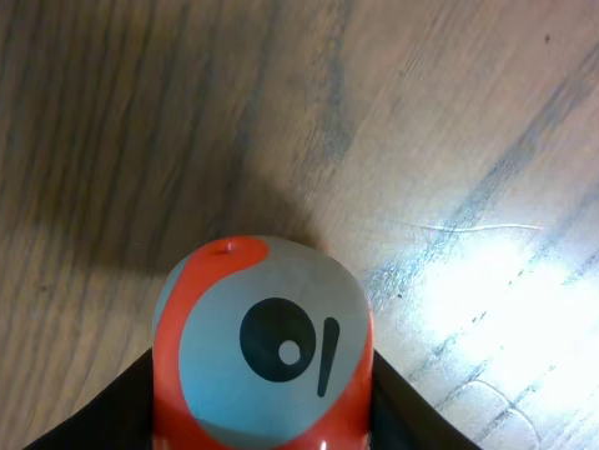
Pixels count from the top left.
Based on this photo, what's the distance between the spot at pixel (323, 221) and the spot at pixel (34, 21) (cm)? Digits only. 9.2
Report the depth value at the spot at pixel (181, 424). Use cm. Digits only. 6.8
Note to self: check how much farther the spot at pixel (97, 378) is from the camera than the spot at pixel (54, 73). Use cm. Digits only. 2.7
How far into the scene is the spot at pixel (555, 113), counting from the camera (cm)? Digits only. 10.4
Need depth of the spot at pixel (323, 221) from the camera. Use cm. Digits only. 11.2
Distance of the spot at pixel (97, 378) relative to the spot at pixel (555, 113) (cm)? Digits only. 15.2
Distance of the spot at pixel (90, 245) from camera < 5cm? No
